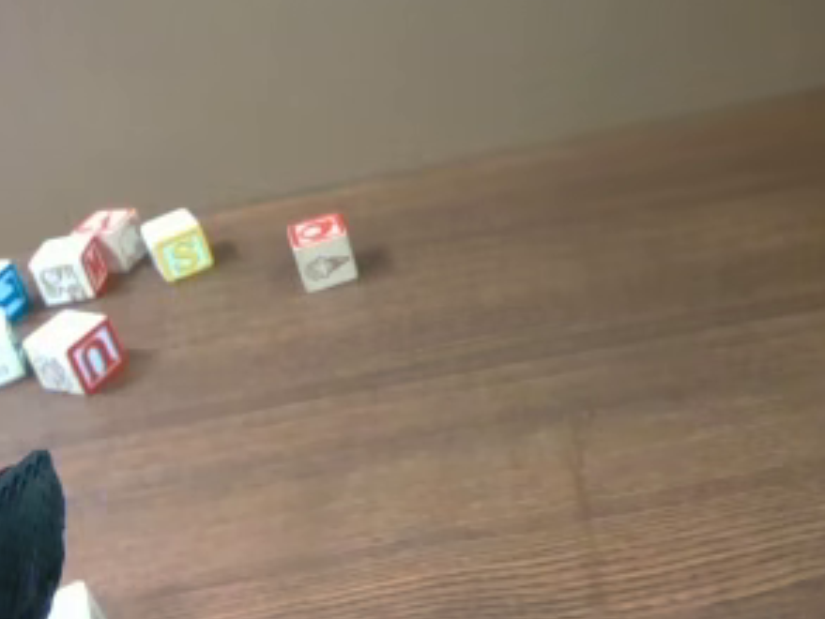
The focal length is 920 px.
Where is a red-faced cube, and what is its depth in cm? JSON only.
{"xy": [71, 347], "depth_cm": 44.5}
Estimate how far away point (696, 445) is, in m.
0.357
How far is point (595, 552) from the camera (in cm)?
31.9
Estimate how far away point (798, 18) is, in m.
0.631
